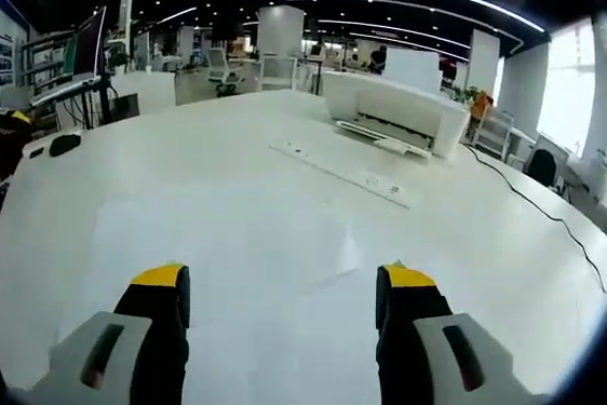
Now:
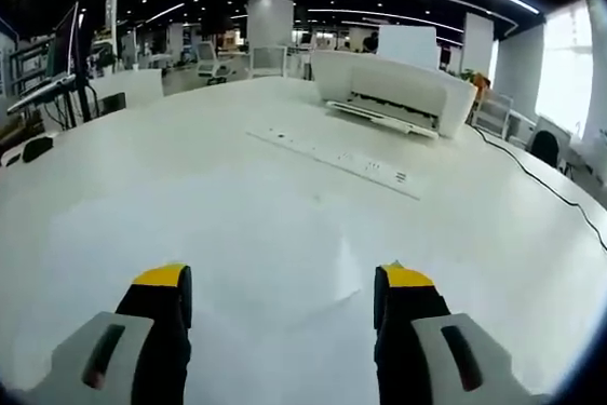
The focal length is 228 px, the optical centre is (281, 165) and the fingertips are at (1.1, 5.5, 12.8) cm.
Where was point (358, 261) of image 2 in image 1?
[359, 267]
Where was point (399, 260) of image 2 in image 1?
[400, 260]
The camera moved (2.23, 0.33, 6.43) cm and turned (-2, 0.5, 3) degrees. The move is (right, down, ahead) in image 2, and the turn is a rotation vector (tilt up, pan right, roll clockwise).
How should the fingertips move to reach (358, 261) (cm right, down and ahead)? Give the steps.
In image 1: (359, 267)
Lens distortion: too large to triangulate
Estimated depth ≈ 16.6 cm
Right of the camera ≈ 6.2 cm
Down from the camera ≈ 7.8 cm
Offset = (right, down, depth) - fingertips = (6.2, 7.8, 16.6) - (1.1, 5.5, 12.8) = (5.1, 2.3, 3.8) cm
Between the fingers? no
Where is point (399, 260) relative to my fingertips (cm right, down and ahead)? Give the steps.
In image 1: (400, 260)
Lens distortion: too large to triangulate
Estimated depth ≈ 16.4 cm
Right of the camera ≈ 10.0 cm
Down from the camera ≈ 8.1 cm
Offset = (right, down, depth) - fingertips = (10.0, 8.1, 16.4) - (1.1, 5.5, 12.8) = (8.9, 2.6, 3.6) cm
Between the fingers? no
